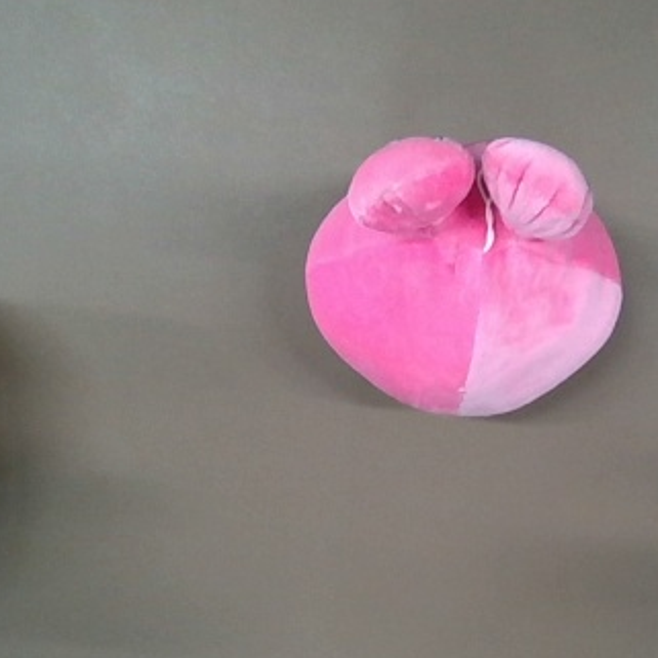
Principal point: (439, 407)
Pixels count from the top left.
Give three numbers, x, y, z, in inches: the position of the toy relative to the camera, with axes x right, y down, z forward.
0.5, -2.6, 15.5
